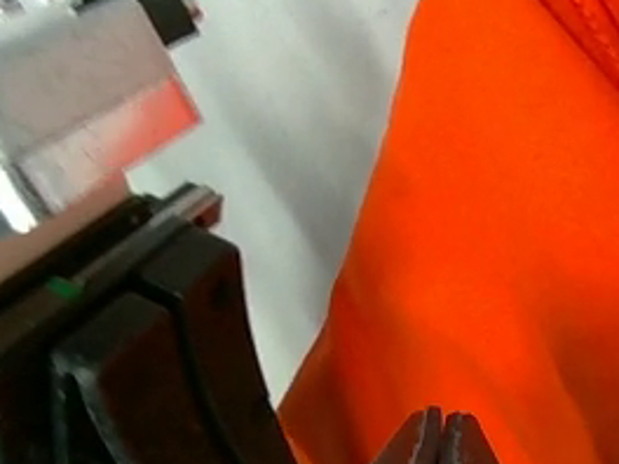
Distance between the spot at x=479, y=5 and the spot at x=542, y=425 please
(Unit: cm) Roughly is fine.
Roughly 8 centimetres.
Tell me the distance from the viewpoint to the spot at x=427, y=99. (Unit: cm) Roughly is fine.
Roughly 18 centimetres.
The spot at x=106, y=36 and the spot at x=26, y=434: distance? (Unit: cm) Roughly is fine.
Roughly 8 centimetres.
Give me the depth of the spot at x=479, y=5. (Unit: cm) Roughly is fine.
Roughly 16 centimetres.
From the camera's point of view, is the spot at x=601, y=380 or the spot at x=26, y=434 farther away?
The spot at x=26, y=434.
Report the depth value at the spot at x=106, y=36. (Unit: cm) Roughly is fine.
Roughly 16 centimetres.
What distance is the spot at x=542, y=425 from the camera at? (Unit: cm) Roughly is fine.
Roughly 17 centimetres.
From where this photo was taken, how far away is the spot at x=507, y=420? (Unit: cm) Roughly is fine.
Roughly 19 centimetres.
